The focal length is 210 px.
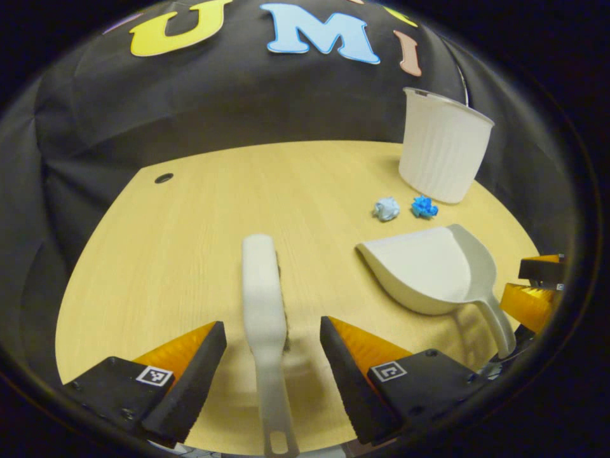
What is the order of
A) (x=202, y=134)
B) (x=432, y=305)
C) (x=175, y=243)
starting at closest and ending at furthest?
(x=432, y=305) → (x=175, y=243) → (x=202, y=134)

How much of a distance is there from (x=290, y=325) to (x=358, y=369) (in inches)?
5.24

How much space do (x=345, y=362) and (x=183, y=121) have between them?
67.8cm

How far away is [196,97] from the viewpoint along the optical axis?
39.1 centimetres

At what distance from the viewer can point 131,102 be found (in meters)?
0.308

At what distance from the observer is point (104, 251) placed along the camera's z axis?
234 mm

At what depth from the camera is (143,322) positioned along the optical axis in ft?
0.532

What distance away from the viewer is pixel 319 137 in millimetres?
596

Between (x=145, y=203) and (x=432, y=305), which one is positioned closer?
(x=432, y=305)

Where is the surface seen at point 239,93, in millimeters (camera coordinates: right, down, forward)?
(-161, -442, 427)

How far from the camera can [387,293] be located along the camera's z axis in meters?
0.230

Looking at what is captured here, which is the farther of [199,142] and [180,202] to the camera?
[199,142]

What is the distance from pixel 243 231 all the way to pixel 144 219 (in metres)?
0.217

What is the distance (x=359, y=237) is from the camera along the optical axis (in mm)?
302

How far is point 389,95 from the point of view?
1.602 feet

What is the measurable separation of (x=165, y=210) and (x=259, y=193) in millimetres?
191

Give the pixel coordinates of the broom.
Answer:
(263, 299)

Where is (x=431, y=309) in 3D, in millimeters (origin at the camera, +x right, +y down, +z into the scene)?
(155, 104, 187)
